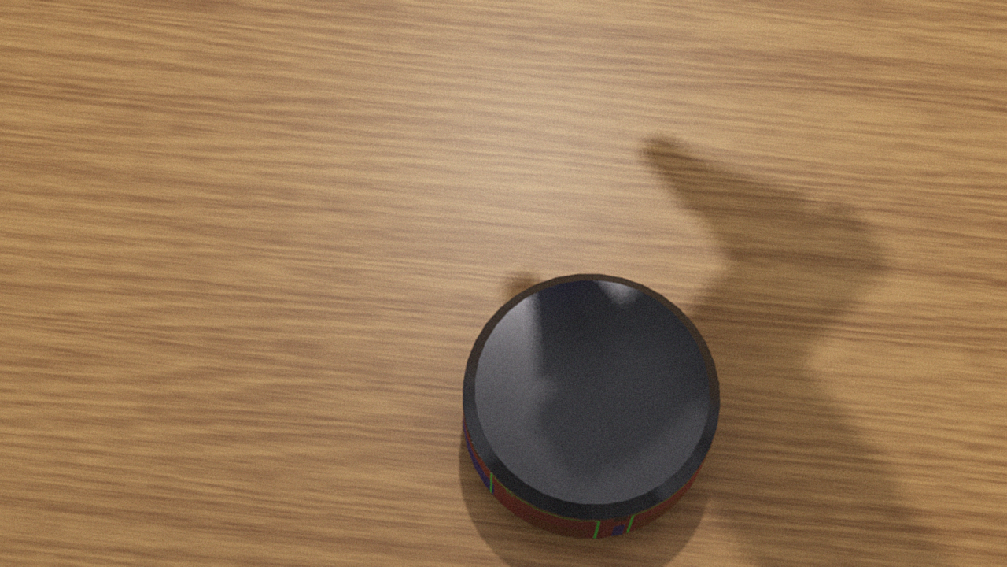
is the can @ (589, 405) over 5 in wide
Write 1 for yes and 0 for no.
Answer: 0
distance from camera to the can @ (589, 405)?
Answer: about 22.6 in
